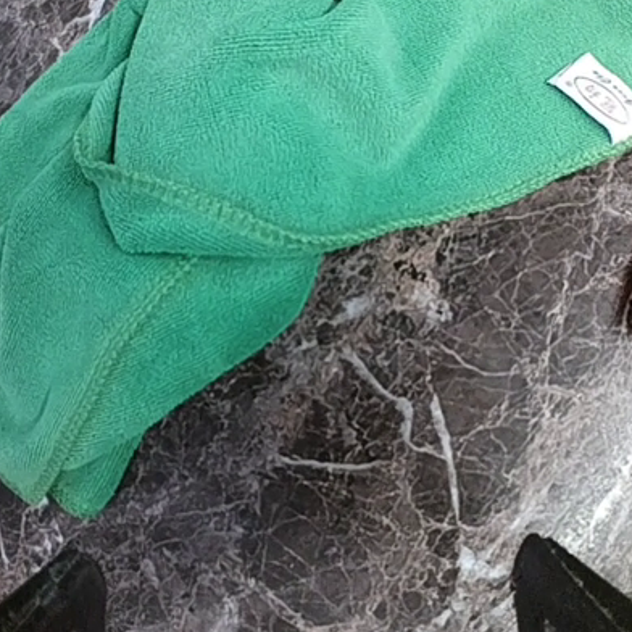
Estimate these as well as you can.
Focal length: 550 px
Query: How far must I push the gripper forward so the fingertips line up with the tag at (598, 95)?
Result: 0.123 m.
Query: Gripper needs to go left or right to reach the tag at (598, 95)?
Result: Right.
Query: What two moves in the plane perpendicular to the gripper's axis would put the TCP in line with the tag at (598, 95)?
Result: 0.106 m to the right, 0.080 m up.
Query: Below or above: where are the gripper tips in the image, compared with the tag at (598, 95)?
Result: Below.
